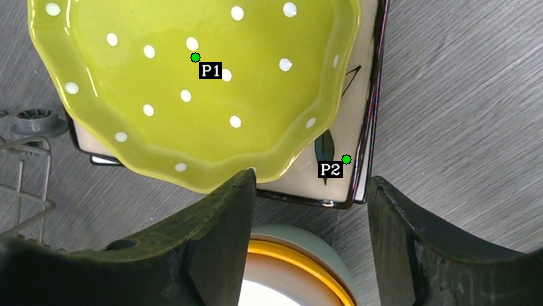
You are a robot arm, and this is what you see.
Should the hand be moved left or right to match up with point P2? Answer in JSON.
{"estimate": "right"}
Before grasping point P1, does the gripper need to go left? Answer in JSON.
{"estimate": true}
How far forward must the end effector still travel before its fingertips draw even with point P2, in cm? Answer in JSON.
{"estimate_cm": 4.7}
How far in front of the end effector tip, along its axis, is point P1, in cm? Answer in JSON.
{"estimate_cm": 8.9}
